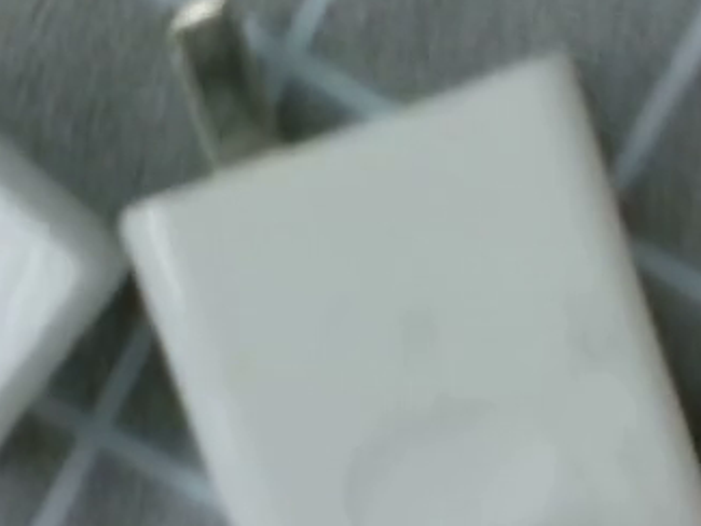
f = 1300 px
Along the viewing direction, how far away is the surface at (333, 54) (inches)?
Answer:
The surface at (333, 54) sits about 5.7 inches away.
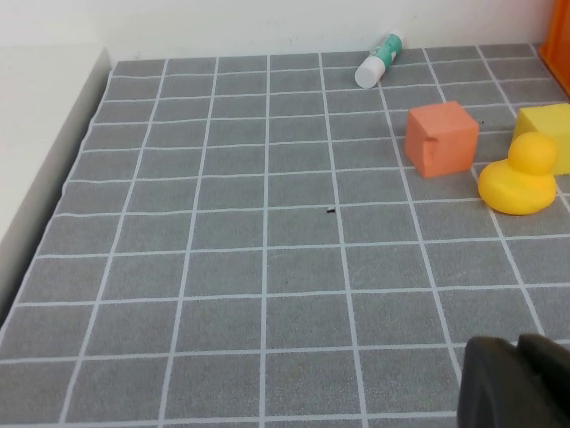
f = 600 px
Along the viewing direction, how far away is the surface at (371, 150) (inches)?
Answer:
The surface at (371, 150) sits about 17.7 inches away.
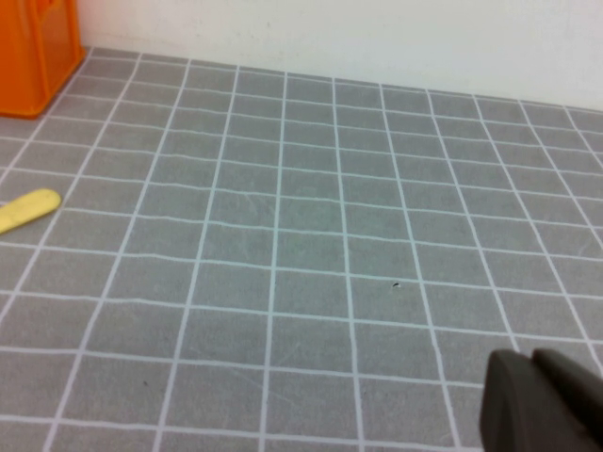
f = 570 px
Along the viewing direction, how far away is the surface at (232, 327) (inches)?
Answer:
The surface at (232, 327) sits about 13.9 inches away.
